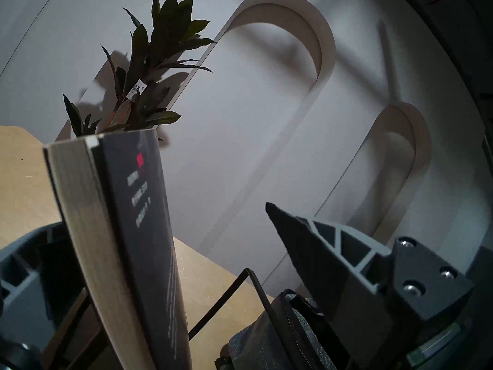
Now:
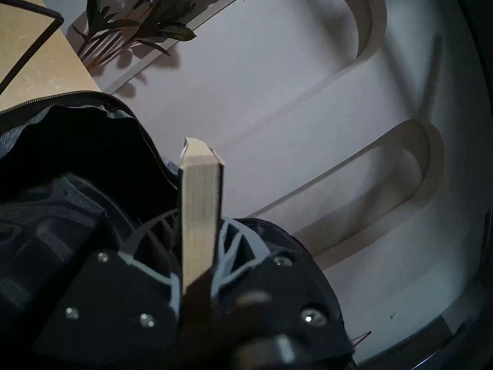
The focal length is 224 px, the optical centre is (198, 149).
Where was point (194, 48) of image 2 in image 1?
[180, 124]
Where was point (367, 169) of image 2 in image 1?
[366, 164]
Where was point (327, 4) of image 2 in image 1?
[276, 41]
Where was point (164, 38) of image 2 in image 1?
[150, 126]
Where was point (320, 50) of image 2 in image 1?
[285, 83]
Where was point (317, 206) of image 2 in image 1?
[340, 215]
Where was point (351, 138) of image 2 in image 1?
[345, 146]
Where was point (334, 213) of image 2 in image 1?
[356, 213]
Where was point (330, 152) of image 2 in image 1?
[332, 166]
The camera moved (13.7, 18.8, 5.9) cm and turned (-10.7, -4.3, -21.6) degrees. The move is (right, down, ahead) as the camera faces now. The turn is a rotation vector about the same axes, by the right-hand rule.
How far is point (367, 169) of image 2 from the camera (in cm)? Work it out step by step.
In image 1: (366, 164)
Lens distortion: too large to triangulate
Depth: about 162.1 cm
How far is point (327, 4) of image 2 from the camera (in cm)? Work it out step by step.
In image 1: (276, 41)
Lens distortion: too large to triangulate
Depth: about 135.5 cm
